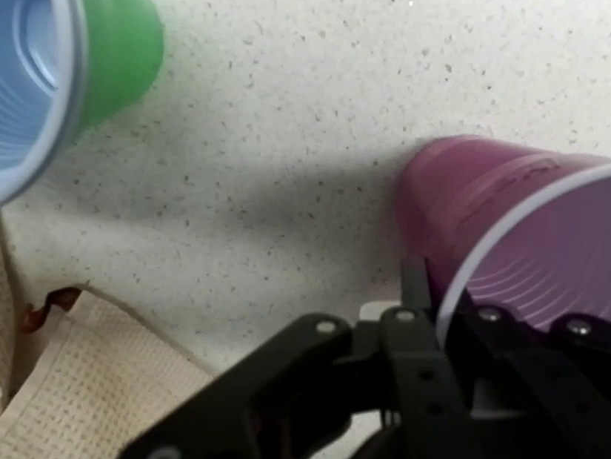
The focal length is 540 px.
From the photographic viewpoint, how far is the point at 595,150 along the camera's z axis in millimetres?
239

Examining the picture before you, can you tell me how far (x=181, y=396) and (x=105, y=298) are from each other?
62 millimetres

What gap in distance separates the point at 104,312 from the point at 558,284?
0.200m

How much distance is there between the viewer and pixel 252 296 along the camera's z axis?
0.268 m

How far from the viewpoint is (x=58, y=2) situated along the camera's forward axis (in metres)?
0.117

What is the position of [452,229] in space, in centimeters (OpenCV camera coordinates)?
(3.9, 0.0, 14.4)

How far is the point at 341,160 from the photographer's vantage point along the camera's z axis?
0.803 feet

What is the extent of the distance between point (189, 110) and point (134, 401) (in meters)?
0.139

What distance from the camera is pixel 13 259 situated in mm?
267

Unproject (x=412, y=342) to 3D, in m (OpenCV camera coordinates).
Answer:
(0.023, 0.024, 0.114)

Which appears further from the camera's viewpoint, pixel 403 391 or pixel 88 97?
pixel 88 97

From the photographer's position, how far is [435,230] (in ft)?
0.523

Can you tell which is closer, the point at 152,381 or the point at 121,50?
the point at 121,50

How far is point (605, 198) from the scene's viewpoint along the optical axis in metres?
0.177

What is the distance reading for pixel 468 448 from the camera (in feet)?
0.248

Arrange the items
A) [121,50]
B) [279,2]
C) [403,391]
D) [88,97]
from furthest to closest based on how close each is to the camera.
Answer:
[279,2]
[121,50]
[88,97]
[403,391]

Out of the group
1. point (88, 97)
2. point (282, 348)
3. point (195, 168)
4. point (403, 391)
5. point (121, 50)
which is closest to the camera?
point (403, 391)

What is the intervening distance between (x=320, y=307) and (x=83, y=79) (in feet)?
0.555

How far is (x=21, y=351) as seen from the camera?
256 millimetres

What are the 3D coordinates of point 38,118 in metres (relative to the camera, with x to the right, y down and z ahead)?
(-0.101, -0.042, 0.212)

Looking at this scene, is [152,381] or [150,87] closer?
[150,87]

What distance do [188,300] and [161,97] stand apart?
9.8 cm
